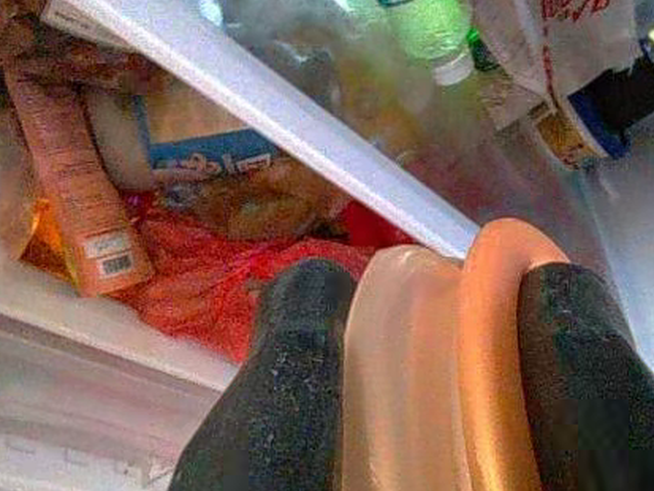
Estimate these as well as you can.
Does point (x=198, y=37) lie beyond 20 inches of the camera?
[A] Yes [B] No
B
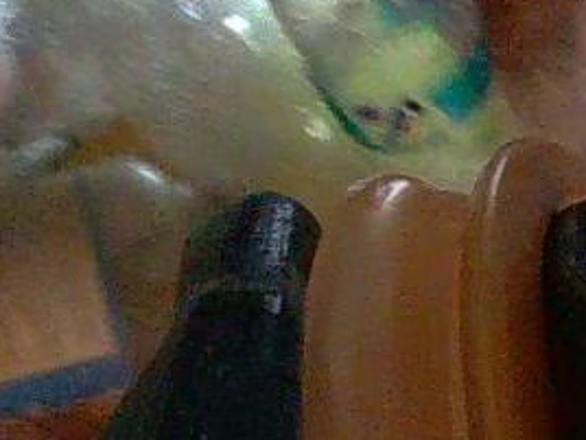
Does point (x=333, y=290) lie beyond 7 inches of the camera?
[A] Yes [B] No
B
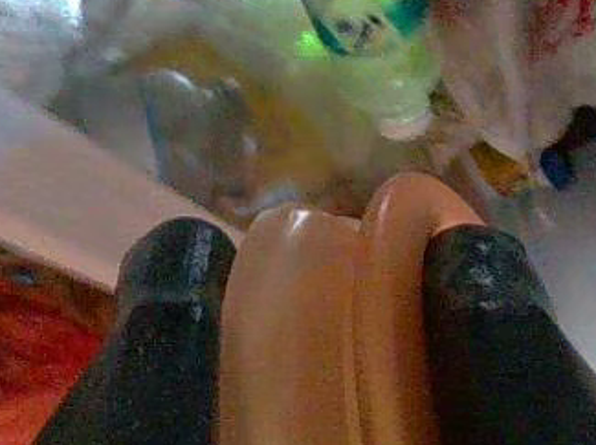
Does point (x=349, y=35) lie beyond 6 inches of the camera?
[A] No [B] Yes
B
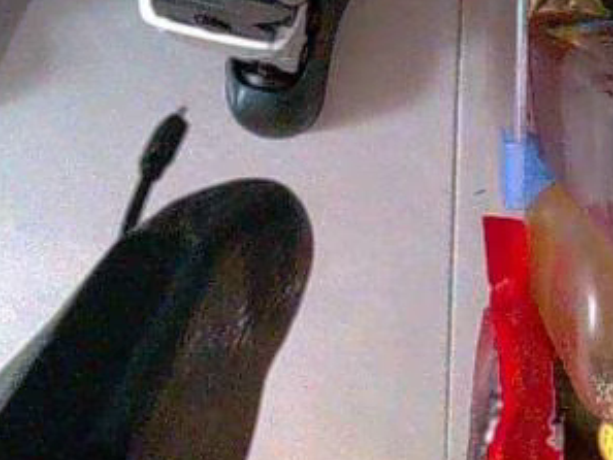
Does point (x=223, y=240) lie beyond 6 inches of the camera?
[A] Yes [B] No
B
